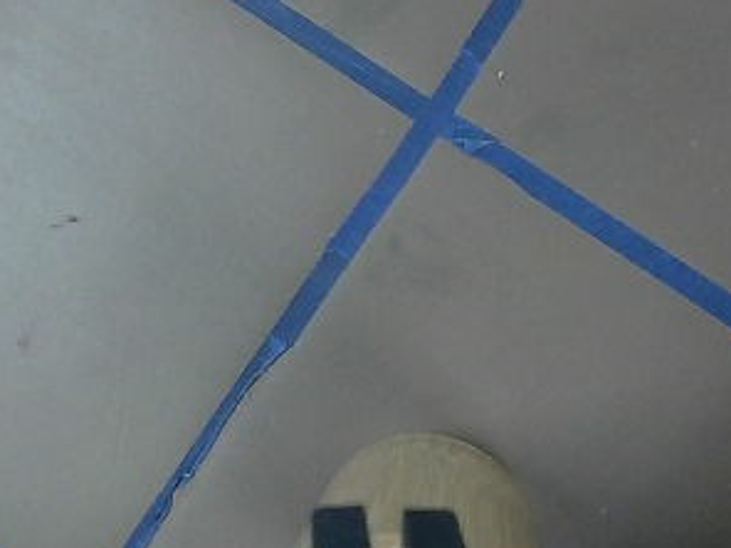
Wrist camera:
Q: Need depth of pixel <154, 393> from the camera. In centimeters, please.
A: Its depth is about 44.3 cm.
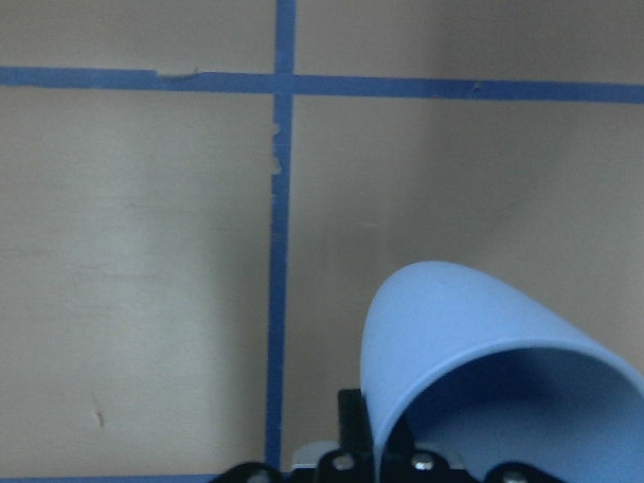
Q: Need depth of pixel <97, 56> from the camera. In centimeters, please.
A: Its depth is about 24.8 cm.
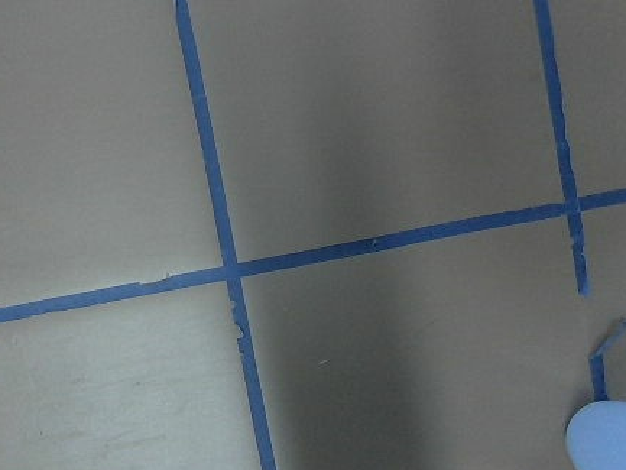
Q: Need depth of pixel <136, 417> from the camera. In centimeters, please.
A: Its depth is about 45.8 cm.
